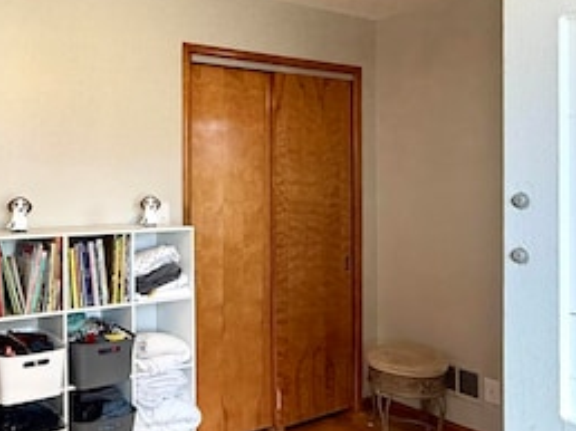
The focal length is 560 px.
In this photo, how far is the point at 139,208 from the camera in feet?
8.45

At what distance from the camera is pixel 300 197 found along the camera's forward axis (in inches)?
133

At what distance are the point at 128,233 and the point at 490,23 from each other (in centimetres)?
219

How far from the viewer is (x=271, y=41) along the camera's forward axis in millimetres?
3114

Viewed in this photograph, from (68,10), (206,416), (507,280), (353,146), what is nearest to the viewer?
(507,280)

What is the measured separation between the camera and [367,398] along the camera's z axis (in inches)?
149

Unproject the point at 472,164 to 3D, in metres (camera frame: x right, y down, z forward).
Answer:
(0.91, -0.29, 3.33)

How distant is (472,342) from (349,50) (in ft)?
5.86

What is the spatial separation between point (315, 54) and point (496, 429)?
7.23 ft

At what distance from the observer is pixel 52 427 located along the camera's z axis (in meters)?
2.02

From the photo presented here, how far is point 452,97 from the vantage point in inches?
134

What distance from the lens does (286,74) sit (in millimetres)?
3261

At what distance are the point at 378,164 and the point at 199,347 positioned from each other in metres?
1.66

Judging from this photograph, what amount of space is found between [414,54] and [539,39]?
2.57 m

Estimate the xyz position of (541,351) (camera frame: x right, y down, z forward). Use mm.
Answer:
(404, 227, 1115)

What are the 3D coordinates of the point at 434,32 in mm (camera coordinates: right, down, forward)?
(767, -1056, 3438)

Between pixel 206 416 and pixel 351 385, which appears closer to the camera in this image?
pixel 206 416

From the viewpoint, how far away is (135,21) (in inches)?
98.5

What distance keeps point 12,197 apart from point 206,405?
152cm

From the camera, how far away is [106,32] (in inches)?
94.3

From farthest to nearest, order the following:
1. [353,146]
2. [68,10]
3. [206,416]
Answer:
1. [353,146]
2. [206,416]
3. [68,10]

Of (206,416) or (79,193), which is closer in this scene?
(79,193)

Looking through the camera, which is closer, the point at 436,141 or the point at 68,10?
the point at 68,10
